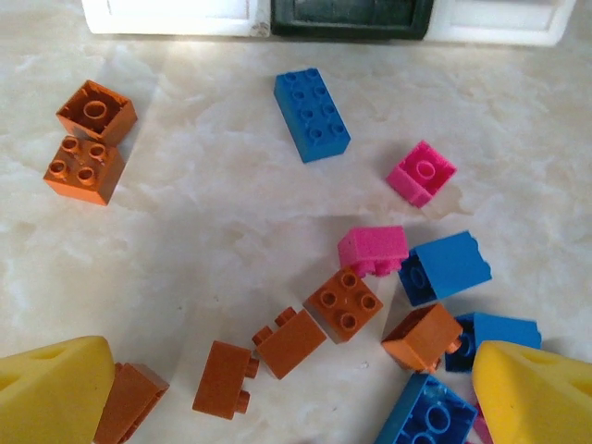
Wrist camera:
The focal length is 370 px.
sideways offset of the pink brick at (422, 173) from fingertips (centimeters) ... right by 9
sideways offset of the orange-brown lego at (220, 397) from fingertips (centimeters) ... left by 3
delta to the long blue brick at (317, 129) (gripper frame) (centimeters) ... right by 2, up by 2, forward by 17
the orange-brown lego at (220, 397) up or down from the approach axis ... down
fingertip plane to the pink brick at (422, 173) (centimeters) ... 17
